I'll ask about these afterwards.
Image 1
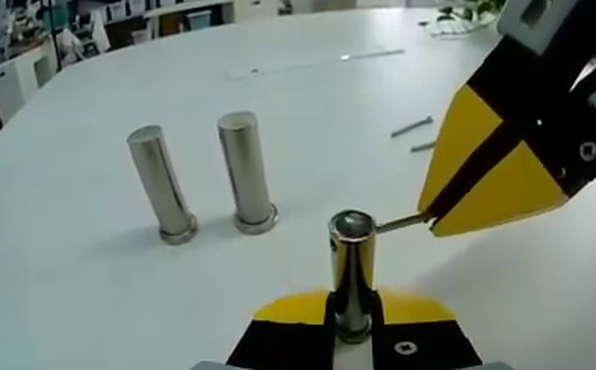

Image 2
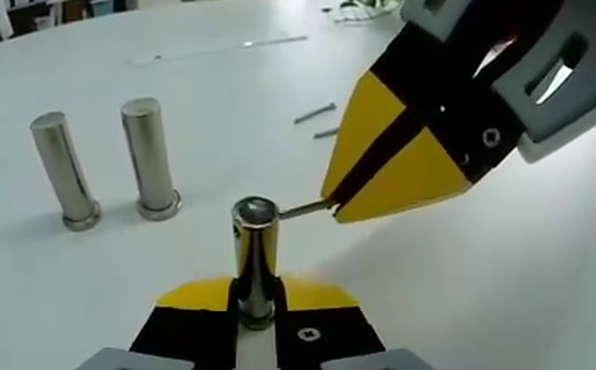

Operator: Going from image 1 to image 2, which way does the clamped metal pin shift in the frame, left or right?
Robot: left
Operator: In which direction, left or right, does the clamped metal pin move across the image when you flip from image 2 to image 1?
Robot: right
